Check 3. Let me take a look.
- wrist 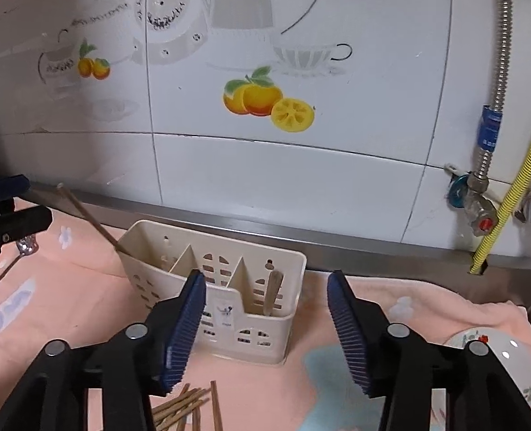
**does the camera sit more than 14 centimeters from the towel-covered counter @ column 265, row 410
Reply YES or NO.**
YES

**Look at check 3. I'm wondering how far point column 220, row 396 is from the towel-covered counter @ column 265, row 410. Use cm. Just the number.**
5.5

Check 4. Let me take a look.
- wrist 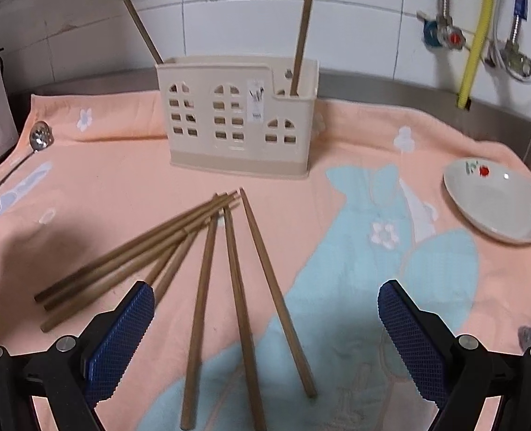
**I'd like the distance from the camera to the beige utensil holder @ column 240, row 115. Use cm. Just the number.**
31.5

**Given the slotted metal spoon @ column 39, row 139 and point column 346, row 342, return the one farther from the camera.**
slotted metal spoon @ column 39, row 139

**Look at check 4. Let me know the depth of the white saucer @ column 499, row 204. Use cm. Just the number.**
30.8

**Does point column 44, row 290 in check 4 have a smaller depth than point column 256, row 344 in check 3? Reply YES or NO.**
YES

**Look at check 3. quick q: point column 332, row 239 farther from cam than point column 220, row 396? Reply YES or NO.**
YES

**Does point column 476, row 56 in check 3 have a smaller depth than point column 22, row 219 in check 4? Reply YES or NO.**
YES

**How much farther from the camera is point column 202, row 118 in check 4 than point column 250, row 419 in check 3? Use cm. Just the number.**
6.9

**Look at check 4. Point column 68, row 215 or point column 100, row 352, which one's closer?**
point column 100, row 352

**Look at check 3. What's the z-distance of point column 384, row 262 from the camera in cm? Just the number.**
33.5

